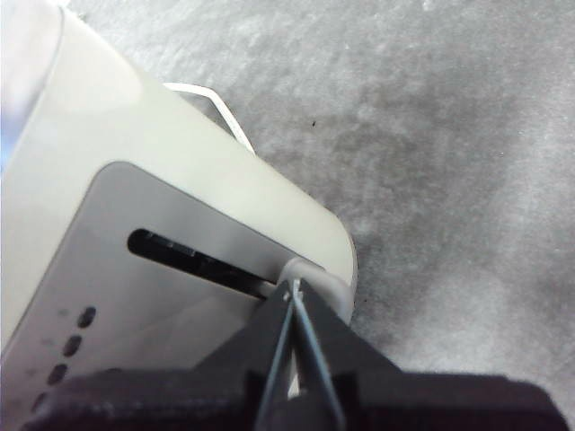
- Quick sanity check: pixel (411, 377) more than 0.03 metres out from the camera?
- Yes
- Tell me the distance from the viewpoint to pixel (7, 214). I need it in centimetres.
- Approx. 8.4 centimetres
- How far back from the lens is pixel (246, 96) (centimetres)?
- Approx. 34.3 centimetres
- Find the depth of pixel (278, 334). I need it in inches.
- Approx. 3.7 inches
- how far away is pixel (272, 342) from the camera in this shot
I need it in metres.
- Approx. 0.090 metres
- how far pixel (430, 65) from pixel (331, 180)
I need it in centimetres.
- Approx. 9.1 centimetres
